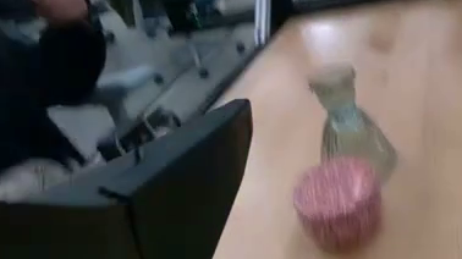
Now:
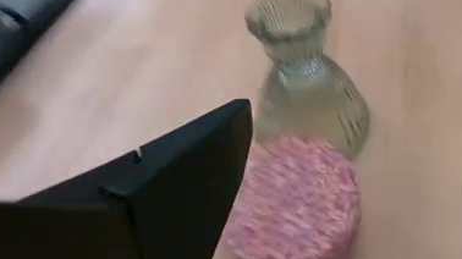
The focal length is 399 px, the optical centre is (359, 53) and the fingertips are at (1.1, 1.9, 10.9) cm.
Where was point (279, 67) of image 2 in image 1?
[329, 116]
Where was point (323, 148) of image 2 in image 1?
[356, 159]
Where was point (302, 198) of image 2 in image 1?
[341, 183]
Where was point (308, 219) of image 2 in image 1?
[344, 193]
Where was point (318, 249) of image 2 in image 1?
[348, 208]
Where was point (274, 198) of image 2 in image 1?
[324, 184]
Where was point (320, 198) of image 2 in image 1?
[352, 183]
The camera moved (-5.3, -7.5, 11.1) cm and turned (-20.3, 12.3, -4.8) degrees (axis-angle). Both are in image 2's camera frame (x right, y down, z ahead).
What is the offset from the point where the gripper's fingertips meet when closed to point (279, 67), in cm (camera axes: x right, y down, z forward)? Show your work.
Same point in image 1: (329, 116)
Lens distortion: small
Corrected for the turn = (329, 116) rotated by (20.3, -12.3, 4.8) degrees = (239, -34)
Shift in y = -34 − 67 = -101 px
Pixels from centre = -34 − 53 = -87 px
Depth = (focal length × move down − pixels from centre × move ahead) ÷ shift = (399 × (-7.5) − (-87) × 11.1) ÷ (-101) = (-2992.5 − (-965.7)) ÷ (-101) = -2026.8 ÷ (-101) = 20.1 cm
Right of the camera = (x − centre x) × depth ÷ focal length = (279 − 359) × 20.1 ÷ 399 = -4.0 cm
Down from the camera = (y − centre y) × depth ÷ focal length = (67 − 53) × 20.1 ÷ 399 = 0.7 cm
From the fingertips = (right, down, depth) − fingertips = (-4.0, 0.7, 20.1) − (1.1, 1.9, 10.9) = (-5.1, -1.2, 9.2) cm
If I closed now, would that point be between the fingertips? no
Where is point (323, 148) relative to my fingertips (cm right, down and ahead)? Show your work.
Same point in image 1: (356, 159)
Lens distortion: small
Corrected for the turn = (356, 159) rotated by (20.3, -12.3, 4.8) degrees = (266, 11)
Shift in y = 11 − 148 = -137 px
Pixels from centre = 11 − 53 = -42 px
Depth = (focal length × move down − pixels from centre × move ahead) ÷ shift = (399 × (-7.5) − (-42) × 11.1) ÷ (-137) = (-2992.5 − (-466.2)) ÷ (-137) = -2526.3 ÷ (-137) = 18.4 cm
Right of the camera = (x − centre x) × depth ÷ focal length = (323 − 359) × 18.4 ÷ 399 = -1.7 cm
Down from the camera = (y − centre y) × depth ÷ focal length = (148 − 53) × 18.4 ÷ 399 = 4.4 cm
From the fingertips = (right, down, depth) − fingertips = (-1.7, 4.4, 18.4) − (1.1, 1.9, 10.9) = (-2.8, 2.5, 7.5) cm
If I closed now, would that point be between the fingertips? no
